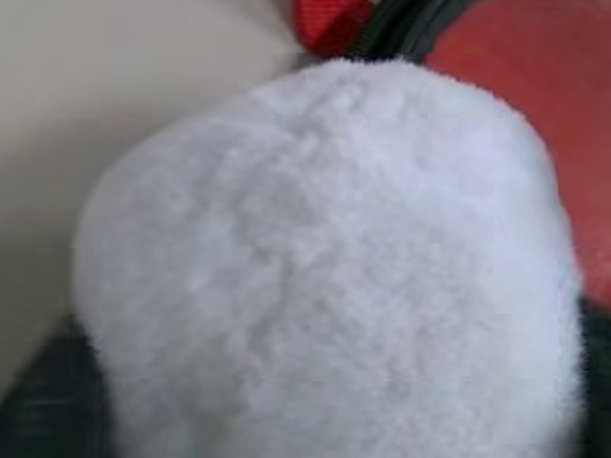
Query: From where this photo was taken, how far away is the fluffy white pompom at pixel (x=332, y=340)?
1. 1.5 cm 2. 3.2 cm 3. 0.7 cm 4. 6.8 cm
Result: 4
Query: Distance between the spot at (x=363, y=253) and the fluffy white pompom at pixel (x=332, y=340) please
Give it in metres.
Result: 0.009 m.
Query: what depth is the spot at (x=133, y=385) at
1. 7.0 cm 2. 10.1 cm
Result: 1
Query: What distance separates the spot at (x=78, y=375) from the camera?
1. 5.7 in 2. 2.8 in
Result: 2
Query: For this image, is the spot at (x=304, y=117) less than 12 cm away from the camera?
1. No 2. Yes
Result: 2
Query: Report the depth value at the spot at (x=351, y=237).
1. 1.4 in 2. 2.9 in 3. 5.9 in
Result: 2
